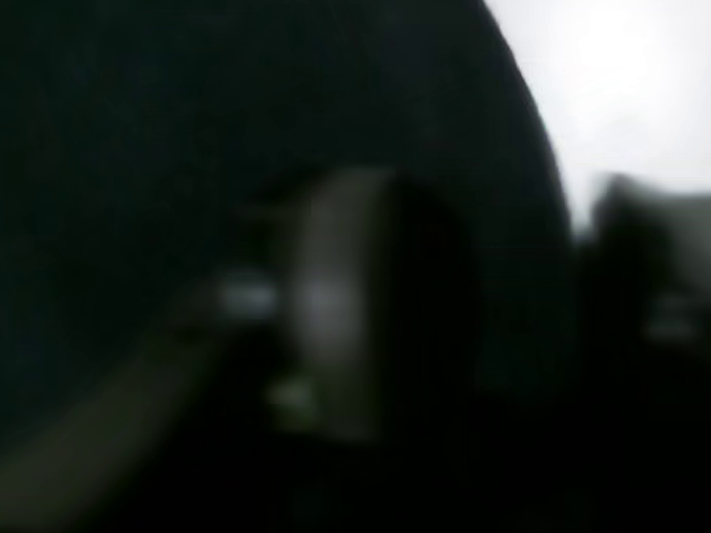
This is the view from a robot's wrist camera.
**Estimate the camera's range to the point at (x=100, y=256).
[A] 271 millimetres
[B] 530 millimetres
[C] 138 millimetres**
C

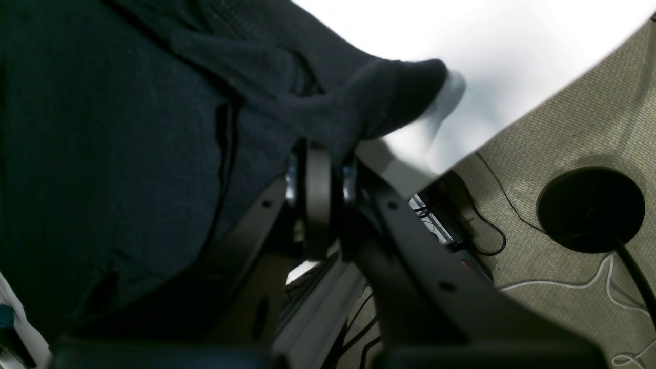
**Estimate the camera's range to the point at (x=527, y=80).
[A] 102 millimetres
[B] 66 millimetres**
A

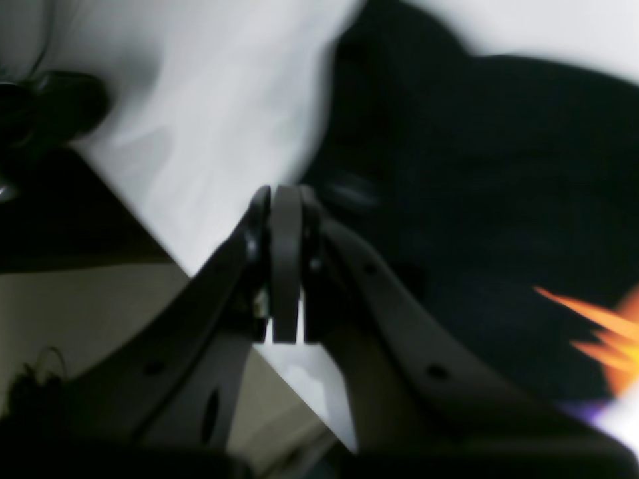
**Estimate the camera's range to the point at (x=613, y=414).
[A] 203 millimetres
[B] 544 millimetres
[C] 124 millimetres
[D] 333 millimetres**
A

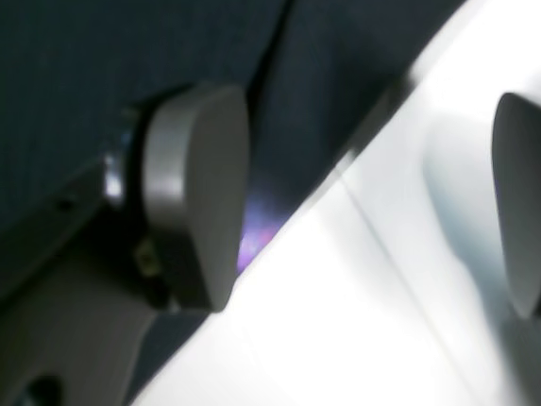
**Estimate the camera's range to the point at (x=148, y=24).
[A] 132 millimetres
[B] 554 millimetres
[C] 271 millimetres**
C

